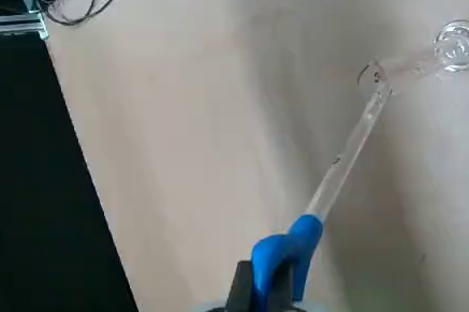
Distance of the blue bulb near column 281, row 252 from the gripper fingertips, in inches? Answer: Around 0.6 in, I'd say.
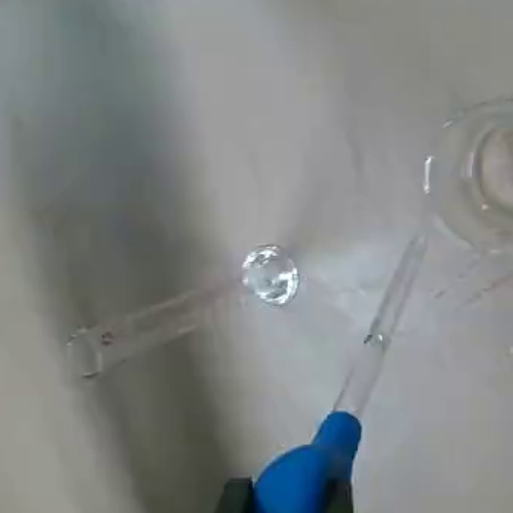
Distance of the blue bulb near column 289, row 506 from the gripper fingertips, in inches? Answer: Around 0.6 in, I'd say.
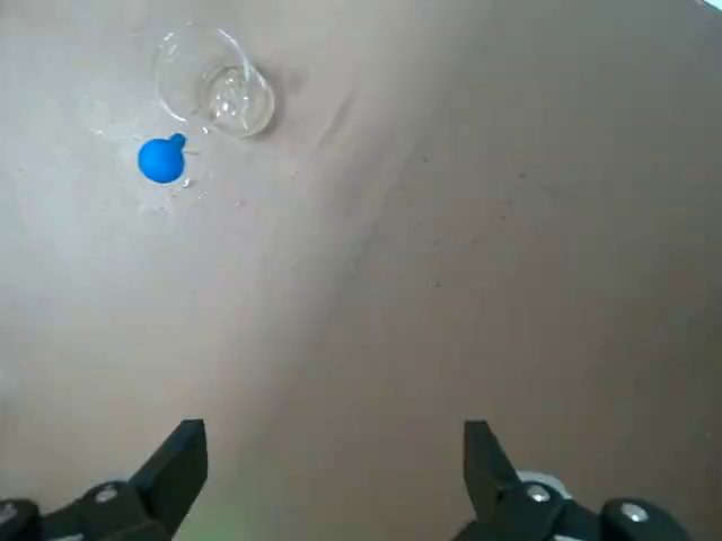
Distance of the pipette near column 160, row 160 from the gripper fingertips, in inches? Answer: Around 10.7 in, I'd say.
